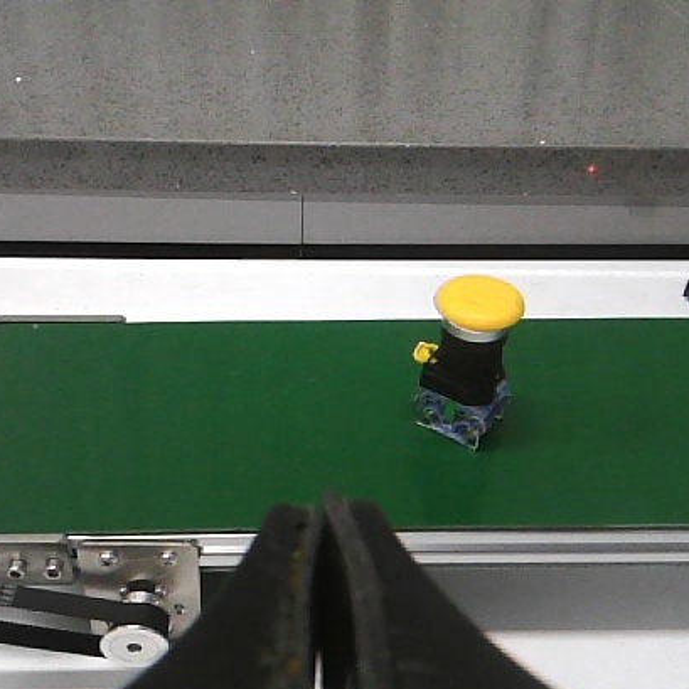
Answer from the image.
Q1. For a 2 in opening, is the yellow button seen at x=474, y=302 narrow enough? True or false?
A1. true

Q2. Depth reading at the yellow button seen at x=474, y=302, in inches?
A2. Close to 13.4 in.

